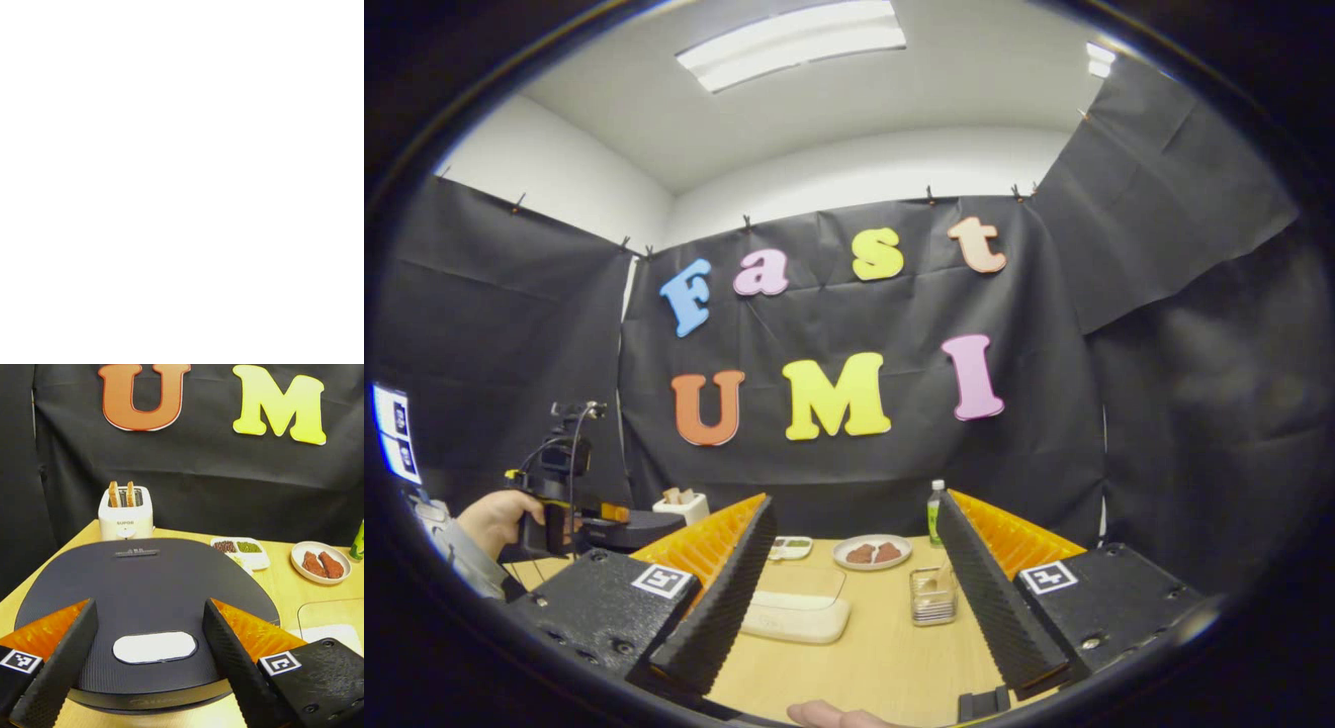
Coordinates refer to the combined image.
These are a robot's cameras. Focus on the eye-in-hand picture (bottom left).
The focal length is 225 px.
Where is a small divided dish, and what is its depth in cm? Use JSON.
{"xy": [242, 548], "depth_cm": 58.2}
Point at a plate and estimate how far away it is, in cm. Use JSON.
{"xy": [320, 563], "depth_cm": 49.8}
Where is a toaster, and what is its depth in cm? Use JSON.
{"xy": [125, 512], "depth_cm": 45.4}
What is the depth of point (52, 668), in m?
0.065
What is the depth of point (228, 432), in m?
0.649
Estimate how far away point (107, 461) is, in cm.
72.9
